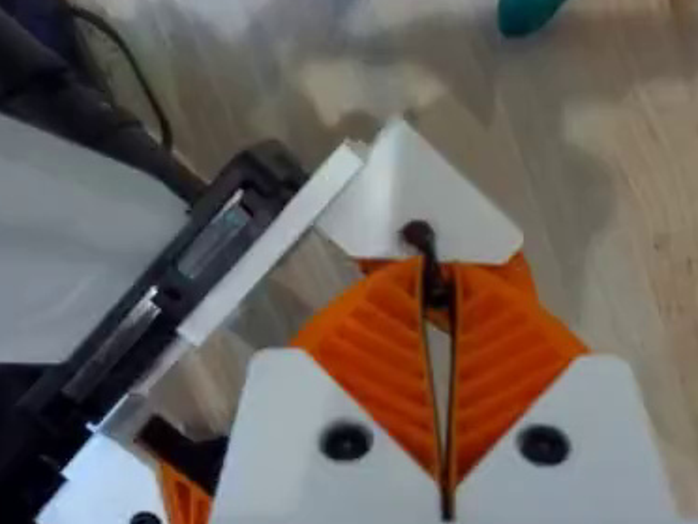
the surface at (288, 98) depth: 0.37 m
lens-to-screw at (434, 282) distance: 0.18 m
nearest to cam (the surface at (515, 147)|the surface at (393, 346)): the surface at (393, 346)
